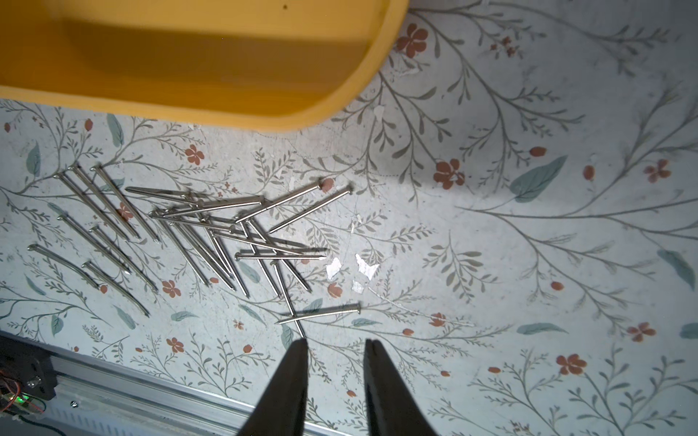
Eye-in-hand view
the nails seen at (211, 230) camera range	19.7 centimeters
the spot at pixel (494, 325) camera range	18.3 centimeters
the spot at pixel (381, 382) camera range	7.0 centimeters
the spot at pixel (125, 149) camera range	19.2 centimeters
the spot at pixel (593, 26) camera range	12.6 centimeters
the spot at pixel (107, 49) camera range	16.8 centimeters
